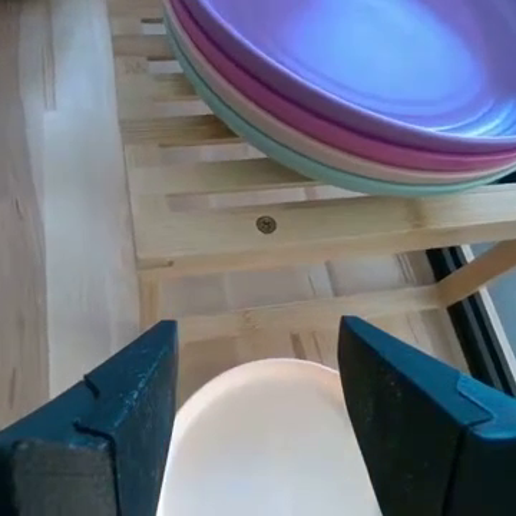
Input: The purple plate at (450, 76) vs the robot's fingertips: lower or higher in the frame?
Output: The purple plate at (450, 76) is higher in the frame.
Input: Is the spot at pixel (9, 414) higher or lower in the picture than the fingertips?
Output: In the picture, the spot at pixel (9, 414) appears lower than the fingertips.
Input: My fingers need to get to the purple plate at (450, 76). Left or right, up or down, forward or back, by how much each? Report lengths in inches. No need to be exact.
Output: The move is 4 inches right, 2 inches up and 5 inches forward.
